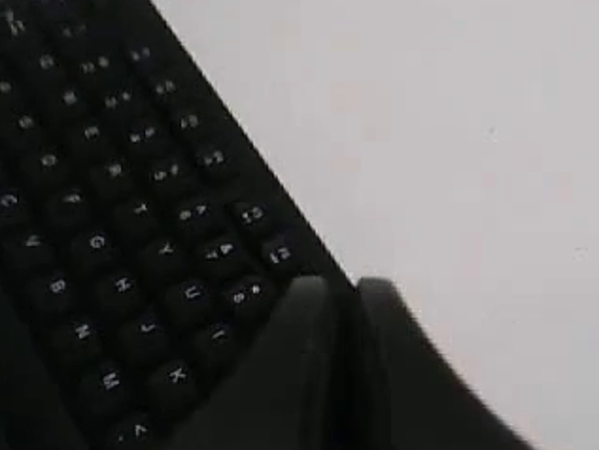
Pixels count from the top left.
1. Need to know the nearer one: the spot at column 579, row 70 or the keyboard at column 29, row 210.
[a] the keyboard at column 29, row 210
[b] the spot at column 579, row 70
a
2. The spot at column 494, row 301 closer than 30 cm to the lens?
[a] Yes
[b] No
b
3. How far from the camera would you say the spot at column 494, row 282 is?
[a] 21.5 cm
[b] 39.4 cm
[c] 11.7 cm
b
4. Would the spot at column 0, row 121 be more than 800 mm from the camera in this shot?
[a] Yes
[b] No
b
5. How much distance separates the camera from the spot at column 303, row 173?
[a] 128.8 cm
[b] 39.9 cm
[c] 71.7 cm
b
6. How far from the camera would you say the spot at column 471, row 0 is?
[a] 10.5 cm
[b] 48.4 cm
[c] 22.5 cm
b
